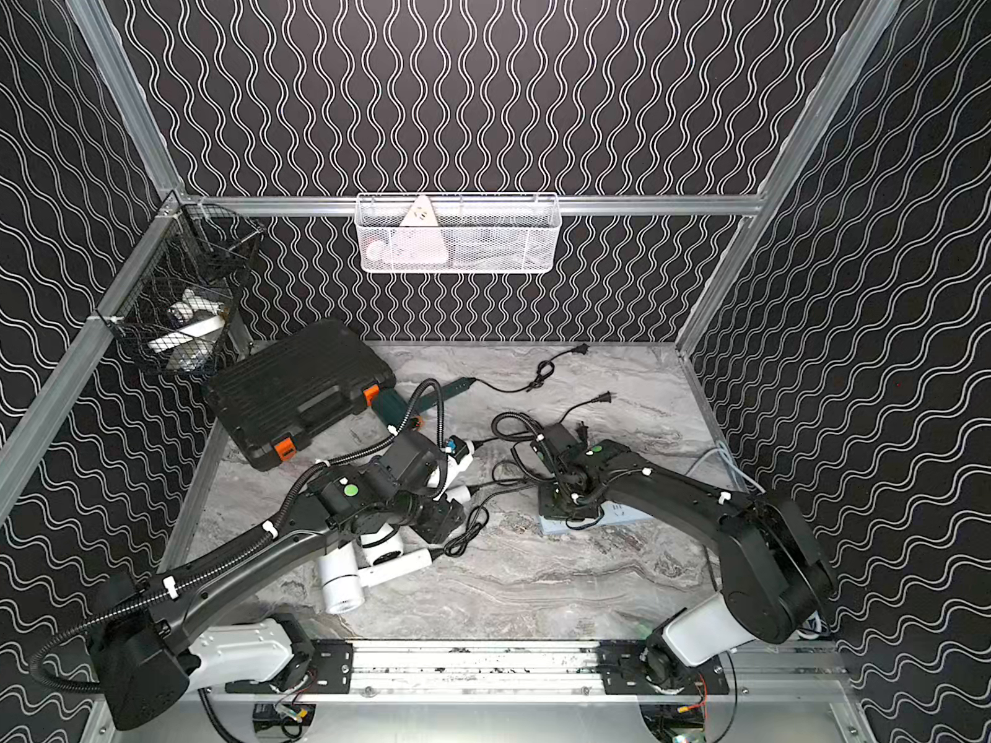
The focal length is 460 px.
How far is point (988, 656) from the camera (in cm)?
54.8
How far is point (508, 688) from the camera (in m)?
0.750
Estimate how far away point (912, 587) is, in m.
0.643
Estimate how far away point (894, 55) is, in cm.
69.4
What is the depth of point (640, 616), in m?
0.812
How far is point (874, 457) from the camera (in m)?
0.697
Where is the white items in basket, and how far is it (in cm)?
(199, 322), 77.7 cm
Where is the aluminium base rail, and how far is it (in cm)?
(391, 670), 76.8 cm
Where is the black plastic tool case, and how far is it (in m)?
(273, 399), 1.024 m
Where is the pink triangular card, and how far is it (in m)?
(419, 239), 0.874 m
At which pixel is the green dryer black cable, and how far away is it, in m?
(545, 369), 1.174 m
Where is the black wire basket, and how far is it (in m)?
(174, 314), 0.854 m
